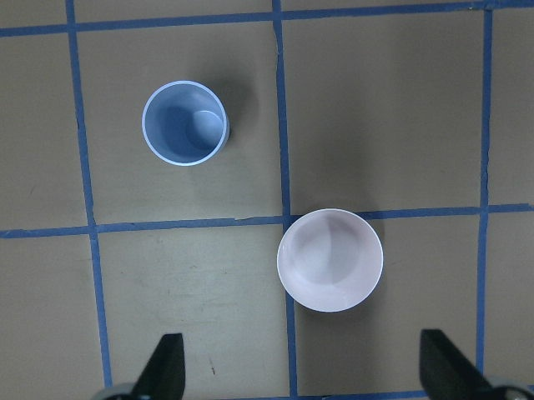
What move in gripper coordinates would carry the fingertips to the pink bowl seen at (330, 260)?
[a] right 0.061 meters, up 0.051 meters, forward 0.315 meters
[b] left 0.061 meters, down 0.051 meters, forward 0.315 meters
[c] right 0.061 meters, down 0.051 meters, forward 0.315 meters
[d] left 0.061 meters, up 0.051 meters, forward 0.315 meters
[c]
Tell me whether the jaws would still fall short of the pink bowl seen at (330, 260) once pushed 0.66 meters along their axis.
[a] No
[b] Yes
[a]
